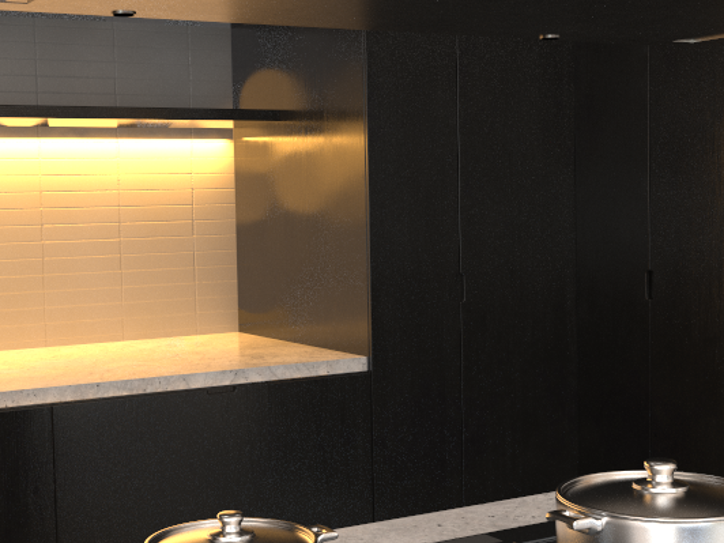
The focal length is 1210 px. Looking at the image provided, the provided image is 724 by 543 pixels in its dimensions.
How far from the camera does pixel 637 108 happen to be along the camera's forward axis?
4.17 metres

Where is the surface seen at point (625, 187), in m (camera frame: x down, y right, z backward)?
(-0.29, 0.91, -4.24)

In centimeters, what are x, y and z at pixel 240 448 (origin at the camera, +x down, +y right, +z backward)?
(56, -38, -378)

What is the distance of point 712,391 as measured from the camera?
3947mm

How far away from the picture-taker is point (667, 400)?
4.11 metres

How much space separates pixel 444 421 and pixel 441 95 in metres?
1.11

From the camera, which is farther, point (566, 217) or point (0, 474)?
point (566, 217)

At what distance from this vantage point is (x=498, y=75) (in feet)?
13.9

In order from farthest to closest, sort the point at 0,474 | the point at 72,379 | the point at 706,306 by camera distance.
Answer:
the point at 706,306 → the point at 72,379 → the point at 0,474

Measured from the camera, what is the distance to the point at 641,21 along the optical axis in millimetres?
1571

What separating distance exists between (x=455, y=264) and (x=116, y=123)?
1.33 m

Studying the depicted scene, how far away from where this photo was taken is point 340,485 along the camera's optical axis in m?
3.98

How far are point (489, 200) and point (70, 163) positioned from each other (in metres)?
1.57

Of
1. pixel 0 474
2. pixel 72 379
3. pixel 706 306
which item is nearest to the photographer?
pixel 0 474

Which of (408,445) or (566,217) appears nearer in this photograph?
(408,445)

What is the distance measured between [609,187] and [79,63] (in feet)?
6.55

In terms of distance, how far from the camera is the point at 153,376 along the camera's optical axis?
3.66 metres

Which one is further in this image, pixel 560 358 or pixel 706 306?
pixel 560 358

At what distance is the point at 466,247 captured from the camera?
4203 millimetres

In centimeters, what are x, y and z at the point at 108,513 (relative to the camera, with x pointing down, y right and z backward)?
(72, -76, -355)

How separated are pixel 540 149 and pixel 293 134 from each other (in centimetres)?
89

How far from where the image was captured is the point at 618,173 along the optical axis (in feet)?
14.0

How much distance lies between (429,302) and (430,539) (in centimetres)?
230
